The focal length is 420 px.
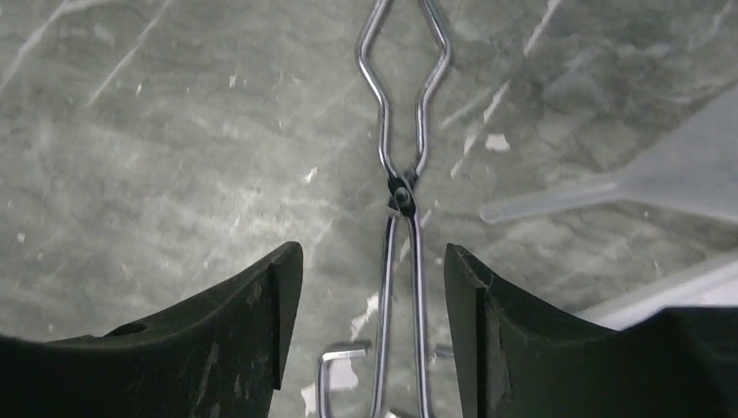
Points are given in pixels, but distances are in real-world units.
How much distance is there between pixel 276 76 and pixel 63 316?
15.0cm

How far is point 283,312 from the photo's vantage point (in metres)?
0.13

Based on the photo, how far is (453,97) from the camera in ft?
0.52

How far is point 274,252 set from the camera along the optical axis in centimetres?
13.7

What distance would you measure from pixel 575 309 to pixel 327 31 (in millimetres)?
151

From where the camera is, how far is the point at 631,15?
14.5 centimetres

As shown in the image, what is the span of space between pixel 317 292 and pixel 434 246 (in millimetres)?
55

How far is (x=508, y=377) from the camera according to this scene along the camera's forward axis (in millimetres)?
69

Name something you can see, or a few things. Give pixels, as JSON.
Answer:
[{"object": "clear funnel", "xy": [709, 173]}]

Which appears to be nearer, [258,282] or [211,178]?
[258,282]

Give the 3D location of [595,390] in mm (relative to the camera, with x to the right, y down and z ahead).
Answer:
(26, 20, 47)

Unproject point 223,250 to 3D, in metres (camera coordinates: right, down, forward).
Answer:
(-0.062, 0.018, 0.184)

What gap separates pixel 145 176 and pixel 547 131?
0.16m

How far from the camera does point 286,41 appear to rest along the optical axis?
15.9 centimetres

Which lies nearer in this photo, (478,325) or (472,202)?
(478,325)

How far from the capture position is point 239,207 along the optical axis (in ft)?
0.58

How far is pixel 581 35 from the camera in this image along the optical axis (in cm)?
14.8

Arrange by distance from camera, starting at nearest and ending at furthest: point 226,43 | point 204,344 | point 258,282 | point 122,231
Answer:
point 204,344 → point 258,282 → point 226,43 → point 122,231
